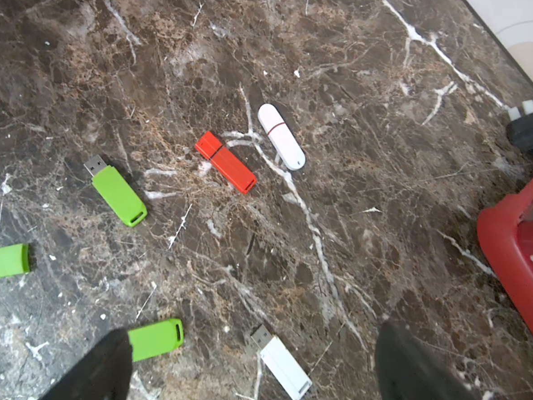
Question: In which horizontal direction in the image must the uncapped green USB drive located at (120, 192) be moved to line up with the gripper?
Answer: right

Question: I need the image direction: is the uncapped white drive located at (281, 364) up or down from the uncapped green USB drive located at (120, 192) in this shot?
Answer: down

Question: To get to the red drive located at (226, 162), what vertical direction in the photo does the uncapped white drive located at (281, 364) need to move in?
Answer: up

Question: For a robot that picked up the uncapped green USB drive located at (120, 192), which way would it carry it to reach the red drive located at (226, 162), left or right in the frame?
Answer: right

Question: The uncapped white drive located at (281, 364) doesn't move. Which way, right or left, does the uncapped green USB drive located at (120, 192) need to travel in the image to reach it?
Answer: right

